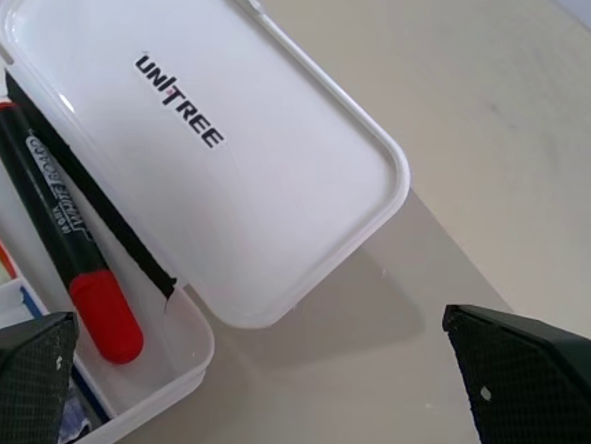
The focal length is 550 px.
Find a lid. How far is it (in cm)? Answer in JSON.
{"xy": [232, 152], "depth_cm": 19.7}
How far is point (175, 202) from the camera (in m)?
0.21
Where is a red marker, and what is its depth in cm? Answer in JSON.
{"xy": [94, 290], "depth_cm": 18.7}
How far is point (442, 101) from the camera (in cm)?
36.7
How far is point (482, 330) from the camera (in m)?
0.09
